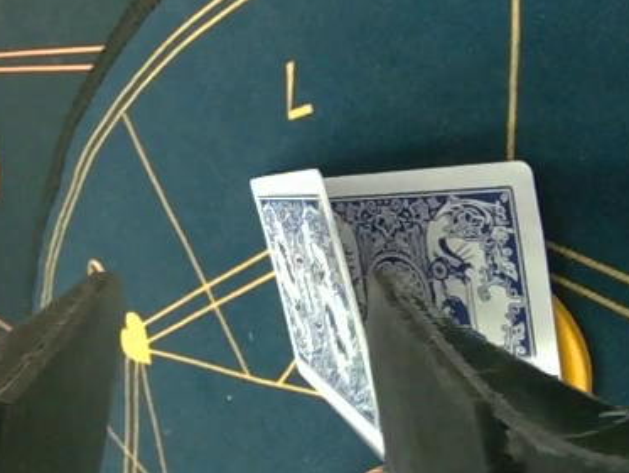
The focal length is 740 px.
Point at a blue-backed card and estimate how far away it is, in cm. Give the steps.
Position in the image: (290, 198)
Edge pixels: (286, 175), (349, 422)
Size in pixels = sqrt((349 - 286)**2 + (422 - 175)**2) = 255 px
Physical size ~ 7.3 cm
Distance from the camera = focal length * physical size / size in pixels = 740 * 7.3 / 255 = 21.2 cm
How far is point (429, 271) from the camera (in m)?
0.178
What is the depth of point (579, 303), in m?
0.159
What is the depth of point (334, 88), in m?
0.200
